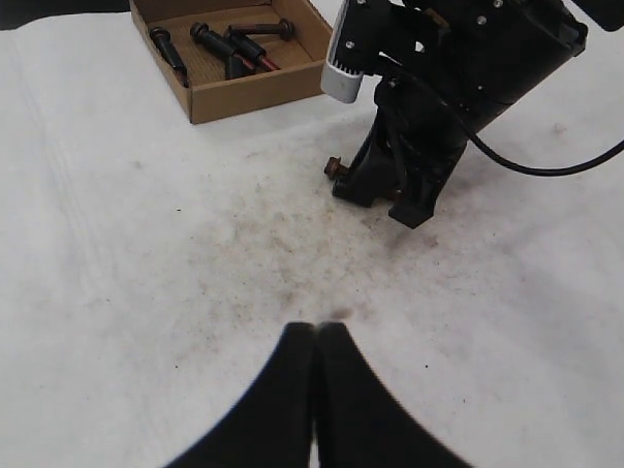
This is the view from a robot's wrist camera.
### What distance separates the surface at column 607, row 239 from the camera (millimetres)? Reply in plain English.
Around 456 mm.

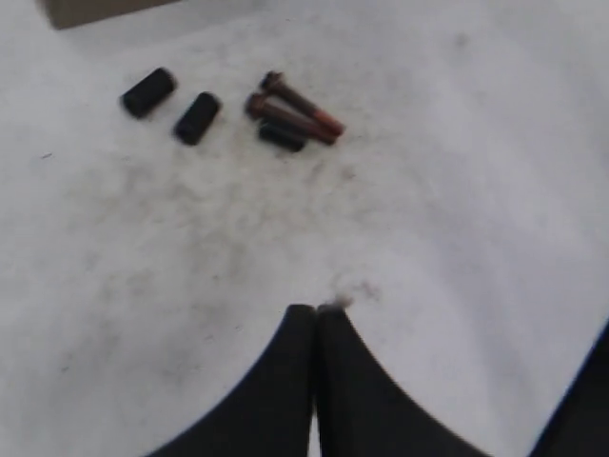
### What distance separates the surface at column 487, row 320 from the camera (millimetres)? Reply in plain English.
Around 358 mm.

